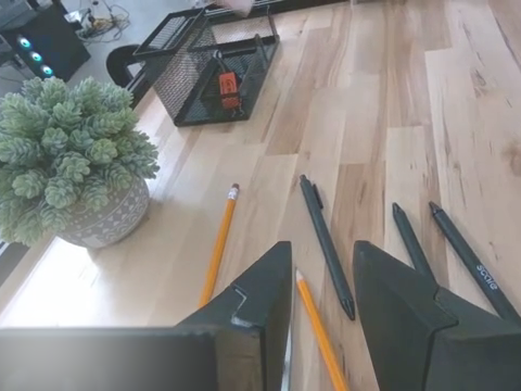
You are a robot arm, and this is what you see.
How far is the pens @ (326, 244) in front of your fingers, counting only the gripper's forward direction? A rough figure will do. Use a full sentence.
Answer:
The pens @ (326, 244) lie ahead of the gripper tips, along the gripper axis, by 6 inches.
